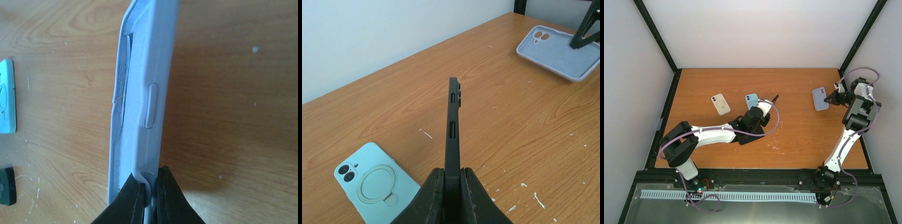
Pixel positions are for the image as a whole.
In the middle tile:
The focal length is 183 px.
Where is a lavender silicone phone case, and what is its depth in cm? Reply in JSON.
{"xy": [555, 53], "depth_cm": 36.0}
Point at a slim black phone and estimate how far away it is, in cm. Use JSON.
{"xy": [453, 126], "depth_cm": 11.0}
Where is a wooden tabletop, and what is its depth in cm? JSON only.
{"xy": [511, 135], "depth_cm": 29.4}
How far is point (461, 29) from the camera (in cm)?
57.3
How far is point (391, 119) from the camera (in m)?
0.357
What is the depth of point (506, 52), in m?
0.458
